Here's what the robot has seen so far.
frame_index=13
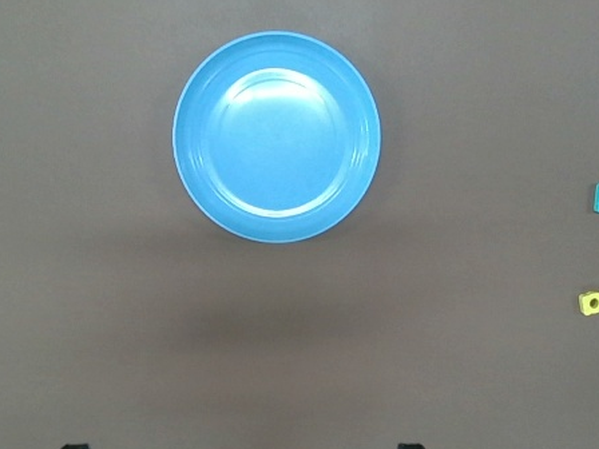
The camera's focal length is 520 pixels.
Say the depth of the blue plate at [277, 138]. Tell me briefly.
Roughly 51.6 cm from the viewpoint.
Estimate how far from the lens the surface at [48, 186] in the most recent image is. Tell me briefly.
Estimated at 51.5 cm.
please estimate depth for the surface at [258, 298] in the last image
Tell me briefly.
55.0 cm, roughly.
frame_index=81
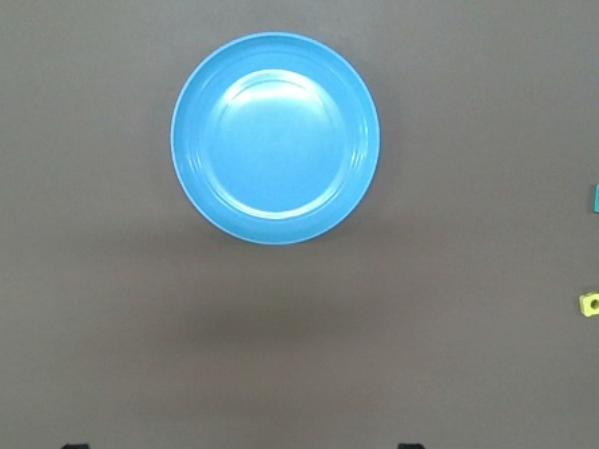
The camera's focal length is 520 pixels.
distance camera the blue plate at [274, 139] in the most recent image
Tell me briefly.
That's 51.3 cm.
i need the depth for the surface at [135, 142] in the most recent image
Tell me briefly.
Depth: 50.9 cm.
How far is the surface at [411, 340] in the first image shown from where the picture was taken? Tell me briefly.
Its depth is about 56.9 cm.
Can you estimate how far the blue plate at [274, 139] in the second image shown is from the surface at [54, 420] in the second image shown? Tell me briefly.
It comes to 40.0 cm.
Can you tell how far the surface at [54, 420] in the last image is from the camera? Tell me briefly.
The depth is 56.2 cm.
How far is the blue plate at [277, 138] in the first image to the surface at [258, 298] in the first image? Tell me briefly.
My estimate is 16.9 cm.
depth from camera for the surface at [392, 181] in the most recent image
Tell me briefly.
Close to 53.1 cm.
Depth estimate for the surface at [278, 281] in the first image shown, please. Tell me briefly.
I'd say 54.8 cm.
